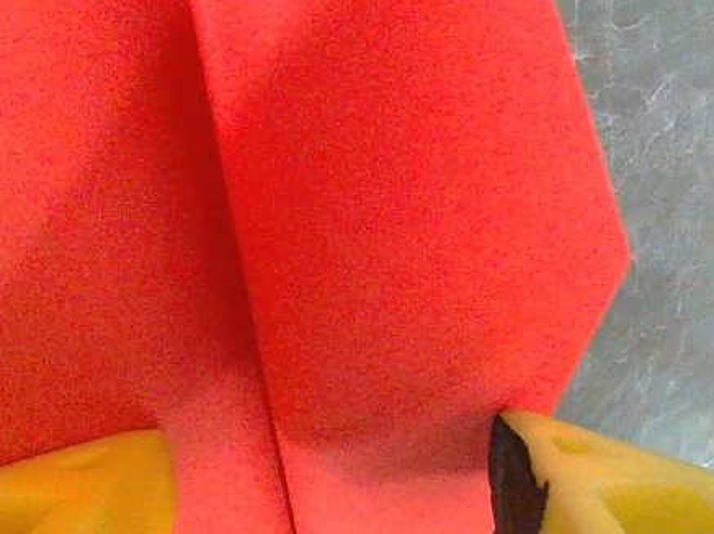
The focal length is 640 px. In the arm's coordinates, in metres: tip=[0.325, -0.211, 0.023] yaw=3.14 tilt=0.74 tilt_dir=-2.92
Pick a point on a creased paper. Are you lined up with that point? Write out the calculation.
Creased paper: at (360, 142)
Spot straight below the gripper: (325, 445)
Gap right in the image ≈ 0.004 m
Gap up in the image ≈ 0.044 m
Image right, in the arm's axes = (cos(yaw), sin(yaw)) = (cos(3.14), sin(3.14)) = (-1.000, 0.002)
Image up, in the arm's axes = (-sin(yaw), cos(yaw)) = (-0.002, -1.000)
Move = gap right × image right + gap up × image up = 0.004 × (-1.000, 0.002) + 0.044 × (-0.002, -1.000) = (-0.004, -0.044) m
Goal = tip + move = (0.325, -0.211) + (-0.004, -0.044) = (0.321, -0.255) m
Distance to move = √((-0.004)² + (-0.044)²) = 0.044 m
Lined up (within 0.02 m)? 0.044 ≥ 0.02, so no
